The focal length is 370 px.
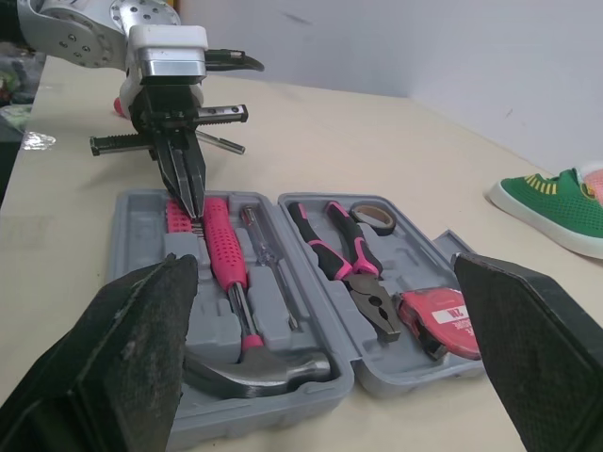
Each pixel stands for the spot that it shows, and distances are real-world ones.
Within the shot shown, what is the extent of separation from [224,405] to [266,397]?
19 mm

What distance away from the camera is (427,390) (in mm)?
202

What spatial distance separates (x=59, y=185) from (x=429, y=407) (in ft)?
1.003

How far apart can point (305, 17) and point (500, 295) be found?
3.455ft

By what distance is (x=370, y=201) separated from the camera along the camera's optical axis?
0.361 metres

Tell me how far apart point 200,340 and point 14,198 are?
7.89 inches

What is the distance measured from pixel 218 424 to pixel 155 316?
10.1 centimetres

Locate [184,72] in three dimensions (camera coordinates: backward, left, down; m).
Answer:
(-0.239, 0.076, -0.104)

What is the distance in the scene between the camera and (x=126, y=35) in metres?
0.289

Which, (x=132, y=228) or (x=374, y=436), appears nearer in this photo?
(x=374, y=436)

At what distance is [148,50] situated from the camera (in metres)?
0.232

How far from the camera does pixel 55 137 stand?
0.361 metres

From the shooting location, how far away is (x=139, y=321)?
6.4 cm

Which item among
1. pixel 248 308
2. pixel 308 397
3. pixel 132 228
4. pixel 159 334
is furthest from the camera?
pixel 132 228

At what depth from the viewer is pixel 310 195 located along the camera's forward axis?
0.340 m

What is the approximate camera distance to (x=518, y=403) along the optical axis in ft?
0.232

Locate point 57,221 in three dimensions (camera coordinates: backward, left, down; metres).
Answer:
(-0.256, 0.169, -0.007)

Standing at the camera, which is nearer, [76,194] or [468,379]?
[468,379]

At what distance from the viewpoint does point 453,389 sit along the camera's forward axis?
0.206 m

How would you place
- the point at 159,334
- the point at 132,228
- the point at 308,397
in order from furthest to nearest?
the point at 132,228 > the point at 308,397 > the point at 159,334

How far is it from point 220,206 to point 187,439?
0.173 metres

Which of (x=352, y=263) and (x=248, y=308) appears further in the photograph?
(x=352, y=263)

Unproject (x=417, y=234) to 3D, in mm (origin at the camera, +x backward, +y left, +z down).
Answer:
(-326, -102, 2)
